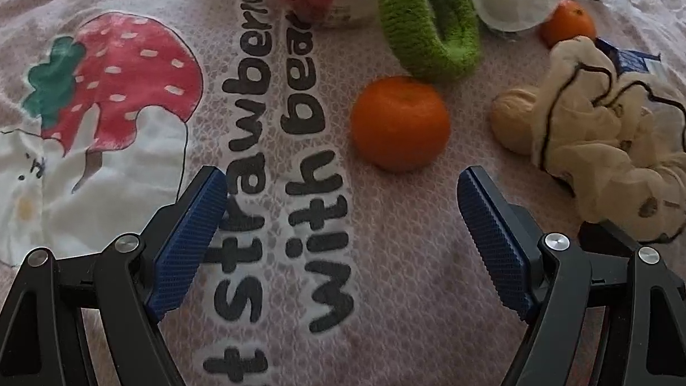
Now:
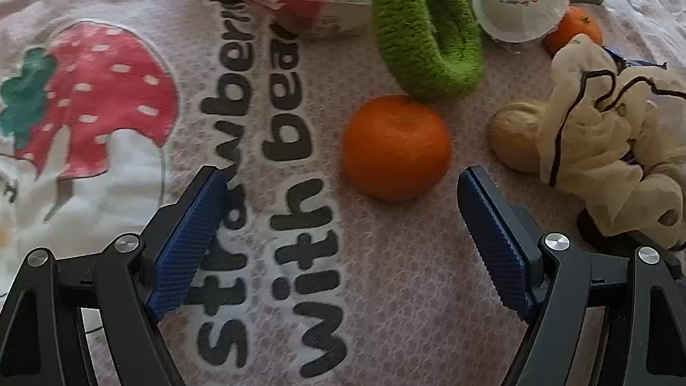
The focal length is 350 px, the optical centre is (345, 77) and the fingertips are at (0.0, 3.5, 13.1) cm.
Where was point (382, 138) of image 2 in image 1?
[387, 114]
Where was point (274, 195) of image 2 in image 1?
[290, 164]
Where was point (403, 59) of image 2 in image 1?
[405, 41]
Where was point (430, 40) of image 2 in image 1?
[430, 25]
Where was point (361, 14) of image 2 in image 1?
[369, 5]
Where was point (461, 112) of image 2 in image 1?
[460, 94]
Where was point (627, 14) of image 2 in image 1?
[624, 9]
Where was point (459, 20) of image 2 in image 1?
[459, 10]
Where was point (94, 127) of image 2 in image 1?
[122, 105]
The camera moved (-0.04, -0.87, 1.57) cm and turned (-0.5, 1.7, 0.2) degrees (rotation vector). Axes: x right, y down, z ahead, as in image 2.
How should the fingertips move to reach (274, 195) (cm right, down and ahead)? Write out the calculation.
In image 1: (290, 164)
Lens distortion: too large to triangulate
Estimated depth ≈ 11.7 cm
Right of the camera ≈ -2.5 cm
Down from the camera ≈ 4.2 cm
Offset = (right, down, depth) - fingertips = (-2.5, 4.2, 11.7) - (0.0, 3.5, 13.1) = (-2.5, 0.7, -1.4) cm
If I closed now, would that point be between the fingertips? maybe
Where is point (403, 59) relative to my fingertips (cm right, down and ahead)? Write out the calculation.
In image 1: (405, 41)
Lens distortion: small
Without the rotation = (405, 41) rotated by (0.5, -1.7, -0.2) degrees = (394, 38)
Parallax in y = 38 - 59 = -21 px
Pixels from centre = 38 - 77 = -39 px
Depth = (focal length · move down - pixels from centre · move ahead) / parallax = (350 · (-0.87) - (-39) · 1.57) / (-21) = (-304.5 - (-61.23)) / (-21) = -243.27 / (-21) = 11.6 cm
Right of the camera = (x - centre x) · depth / focal length = (403 - 345) · 11.6 / 350 = 1.9 cm
Down from the camera = (y - centre y) · depth / focal length = (59 - 77) · 11.6 / 350 = -0.6 cm
Offset = (right, down, depth) - fingertips = (1.9, -0.6, 11.6) - (0.0, 3.5, 13.1) = (1.9, -4.1, -1.5) cm
If I closed now, would that point be between the fingertips? no
